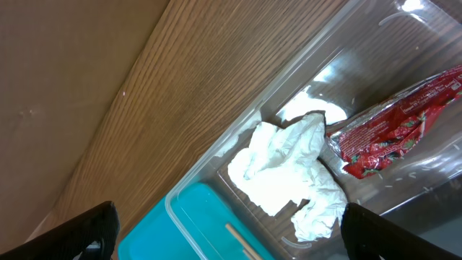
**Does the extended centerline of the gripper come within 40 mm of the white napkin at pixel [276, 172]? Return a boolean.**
false

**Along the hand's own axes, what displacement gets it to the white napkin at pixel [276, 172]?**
52 mm right, 80 mm down, 145 mm forward

